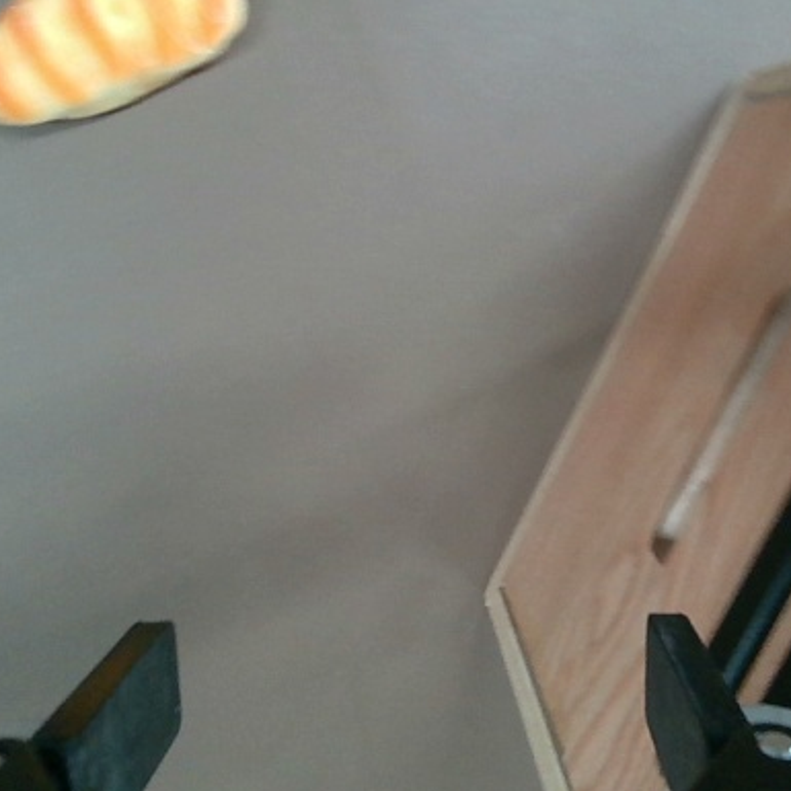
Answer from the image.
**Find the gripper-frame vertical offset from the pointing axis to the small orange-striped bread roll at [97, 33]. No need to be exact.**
Up: 16 cm

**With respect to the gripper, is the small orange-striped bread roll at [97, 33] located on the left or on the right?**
Left

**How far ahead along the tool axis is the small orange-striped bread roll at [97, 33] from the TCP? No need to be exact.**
22 cm

